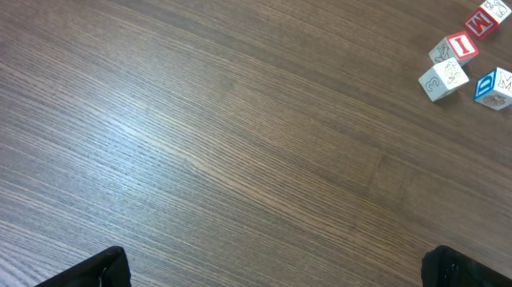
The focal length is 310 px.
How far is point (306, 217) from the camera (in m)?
0.281
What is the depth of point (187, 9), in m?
0.329
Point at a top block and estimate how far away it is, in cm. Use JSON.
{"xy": [494, 10], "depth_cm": 35.4}
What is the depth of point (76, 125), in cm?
27.4
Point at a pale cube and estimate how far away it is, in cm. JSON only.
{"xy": [443, 79], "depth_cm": 31.5}
